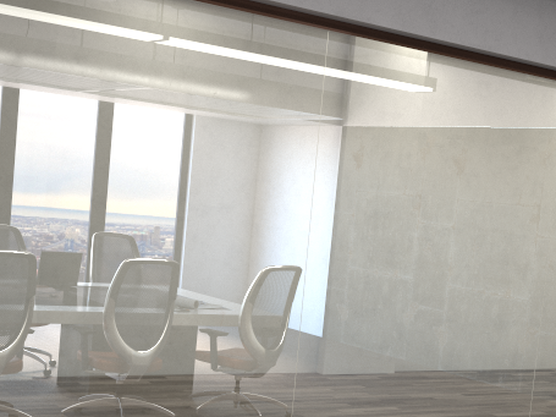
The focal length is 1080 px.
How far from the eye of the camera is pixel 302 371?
4.95 m

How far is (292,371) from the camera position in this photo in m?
4.92

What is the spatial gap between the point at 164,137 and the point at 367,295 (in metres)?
1.27

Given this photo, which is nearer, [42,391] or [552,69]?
[42,391]

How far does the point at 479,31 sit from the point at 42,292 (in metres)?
2.40

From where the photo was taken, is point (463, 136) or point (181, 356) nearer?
point (181, 356)

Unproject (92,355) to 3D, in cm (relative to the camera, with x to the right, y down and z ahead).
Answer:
(-74, 59, 442)

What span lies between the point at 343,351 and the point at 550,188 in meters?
1.53

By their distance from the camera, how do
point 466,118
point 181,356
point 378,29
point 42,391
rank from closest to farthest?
point 42,391, point 181,356, point 378,29, point 466,118

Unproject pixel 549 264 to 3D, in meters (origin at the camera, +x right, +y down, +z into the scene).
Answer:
(1.46, 0.30, 5.75)

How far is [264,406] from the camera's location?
4853 mm

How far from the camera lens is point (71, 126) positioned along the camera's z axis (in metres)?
4.32

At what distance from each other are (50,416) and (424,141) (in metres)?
2.17

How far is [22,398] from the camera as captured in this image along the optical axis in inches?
168

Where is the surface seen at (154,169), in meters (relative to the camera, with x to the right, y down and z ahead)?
(-0.50, -0.15, 4.51)

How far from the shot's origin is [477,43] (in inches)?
205

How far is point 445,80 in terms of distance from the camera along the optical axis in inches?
208

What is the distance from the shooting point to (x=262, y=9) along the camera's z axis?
470 cm

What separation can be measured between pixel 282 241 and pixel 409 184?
29.8 inches

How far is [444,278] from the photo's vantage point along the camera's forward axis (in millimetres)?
5363

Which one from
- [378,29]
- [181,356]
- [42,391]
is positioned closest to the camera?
[42,391]

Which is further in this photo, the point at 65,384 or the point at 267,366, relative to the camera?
the point at 267,366

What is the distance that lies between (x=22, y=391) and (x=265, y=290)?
1135 mm
